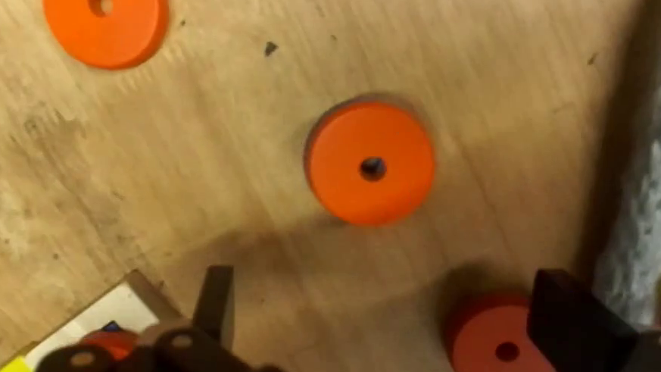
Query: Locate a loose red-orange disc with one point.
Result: (502,346)
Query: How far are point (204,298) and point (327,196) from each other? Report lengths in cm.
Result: About 4.9 cm.
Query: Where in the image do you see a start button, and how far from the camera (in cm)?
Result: This photo doesn't show any start button.
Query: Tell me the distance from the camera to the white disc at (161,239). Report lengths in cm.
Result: This image doesn't seem to have a white disc in it.
